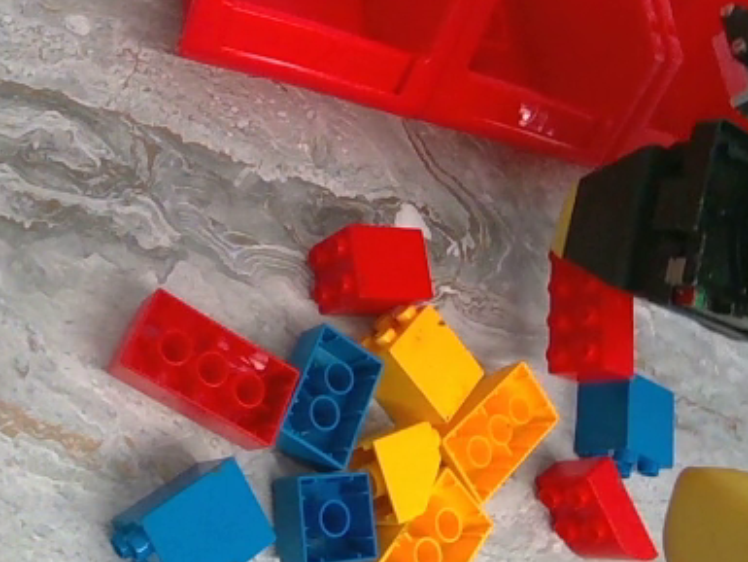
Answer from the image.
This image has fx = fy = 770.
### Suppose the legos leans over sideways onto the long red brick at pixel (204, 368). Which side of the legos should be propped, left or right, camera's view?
left

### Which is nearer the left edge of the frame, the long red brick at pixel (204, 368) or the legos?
the long red brick

